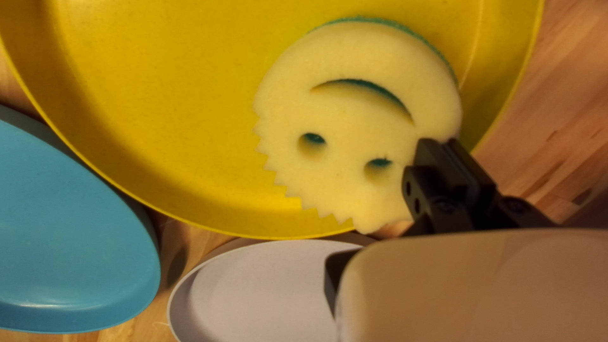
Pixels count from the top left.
| the pale yellow smiley sponge real width | 7.7 centimetres. |
| camera-to-pale yellow smiley sponge distance | 15.6 centimetres. |
